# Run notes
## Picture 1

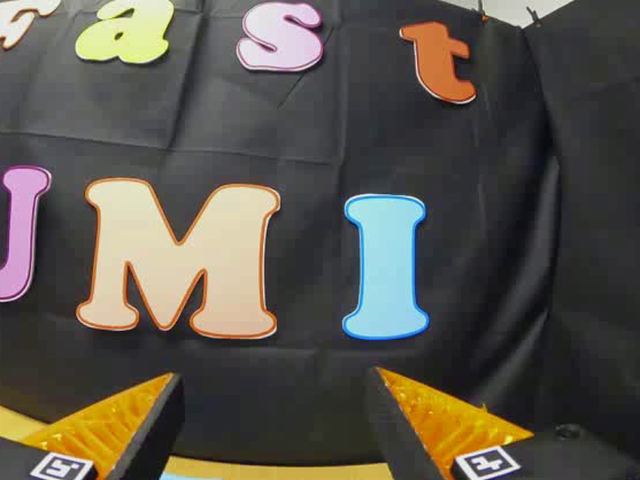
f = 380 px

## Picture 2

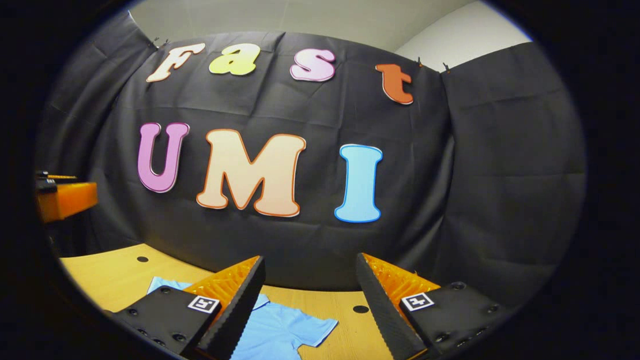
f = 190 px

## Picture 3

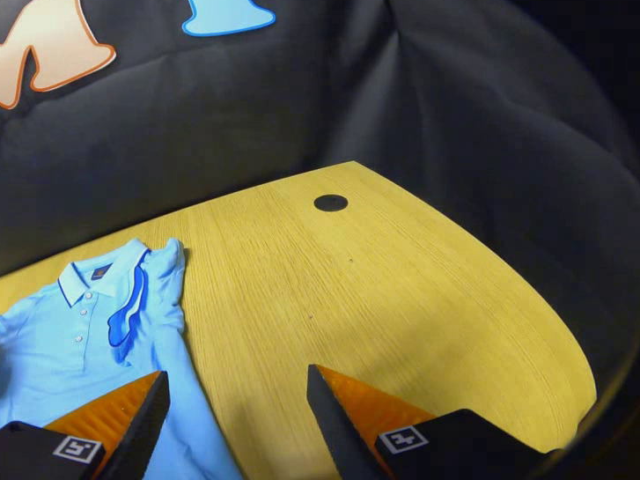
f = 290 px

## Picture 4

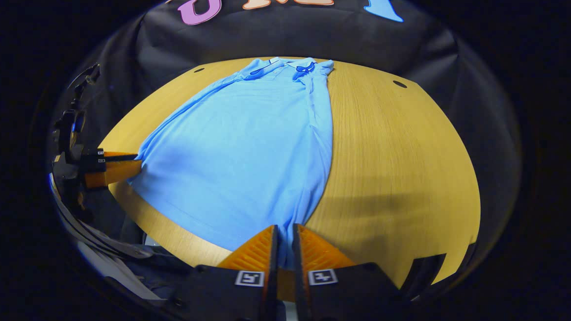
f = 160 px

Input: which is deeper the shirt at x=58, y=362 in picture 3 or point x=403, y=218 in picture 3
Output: point x=403, y=218 in picture 3
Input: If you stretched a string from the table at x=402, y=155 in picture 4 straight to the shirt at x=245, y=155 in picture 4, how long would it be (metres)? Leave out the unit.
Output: 0.233
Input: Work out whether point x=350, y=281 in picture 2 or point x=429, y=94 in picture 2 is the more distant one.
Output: point x=429, y=94 in picture 2
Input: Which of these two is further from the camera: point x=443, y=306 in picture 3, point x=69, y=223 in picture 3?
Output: point x=69, y=223 in picture 3
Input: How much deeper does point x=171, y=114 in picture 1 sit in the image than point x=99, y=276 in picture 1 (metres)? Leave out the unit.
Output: 0.092
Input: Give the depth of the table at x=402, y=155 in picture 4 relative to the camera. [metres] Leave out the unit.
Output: 0.192
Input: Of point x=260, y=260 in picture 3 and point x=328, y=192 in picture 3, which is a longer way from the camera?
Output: point x=328, y=192 in picture 3
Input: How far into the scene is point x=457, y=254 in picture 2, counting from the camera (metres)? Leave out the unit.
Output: 0.571
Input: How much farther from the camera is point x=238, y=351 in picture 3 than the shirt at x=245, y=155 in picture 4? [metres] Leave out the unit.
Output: 0.037
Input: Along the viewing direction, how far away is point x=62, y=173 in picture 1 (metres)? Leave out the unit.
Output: 0.546
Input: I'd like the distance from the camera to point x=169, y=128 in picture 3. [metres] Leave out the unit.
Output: 0.390
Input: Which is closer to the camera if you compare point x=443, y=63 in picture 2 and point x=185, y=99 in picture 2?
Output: point x=185, y=99 in picture 2
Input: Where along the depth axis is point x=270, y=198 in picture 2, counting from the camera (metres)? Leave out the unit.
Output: 0.587
